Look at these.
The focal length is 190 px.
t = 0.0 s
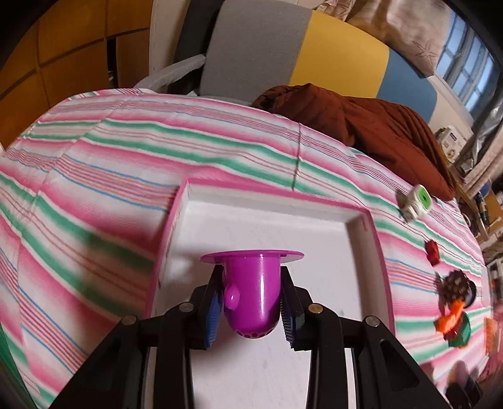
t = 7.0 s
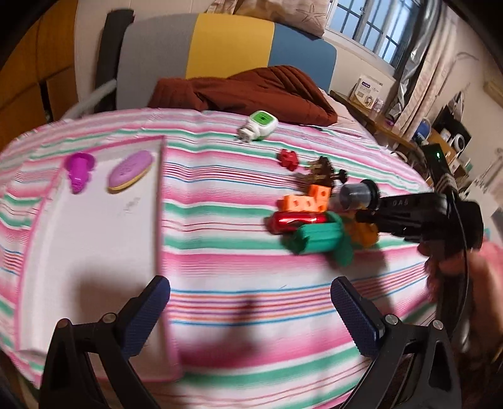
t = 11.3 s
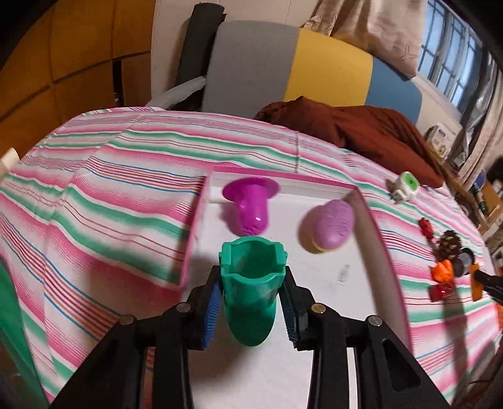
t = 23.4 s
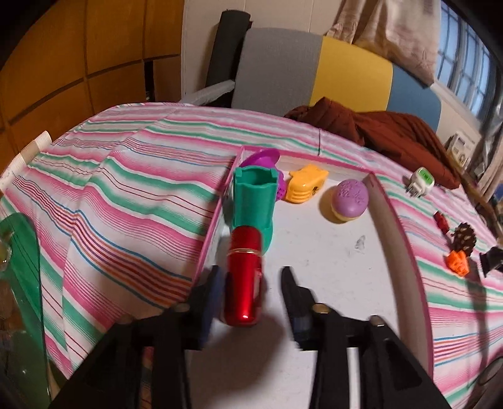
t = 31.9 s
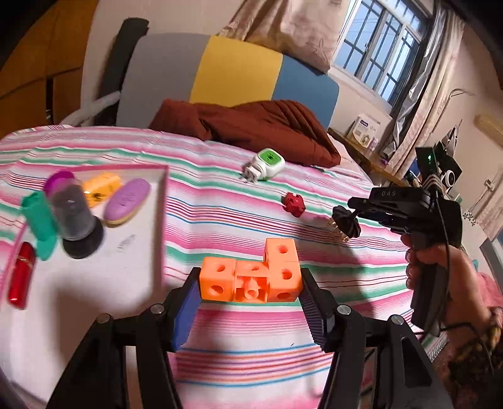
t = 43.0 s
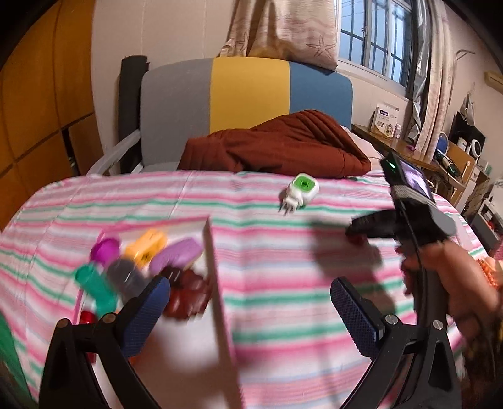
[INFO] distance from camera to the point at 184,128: 83.0 cm
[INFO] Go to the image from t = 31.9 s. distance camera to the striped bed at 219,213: 25.2 cm
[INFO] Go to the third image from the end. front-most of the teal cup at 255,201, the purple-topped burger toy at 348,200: The teal cup
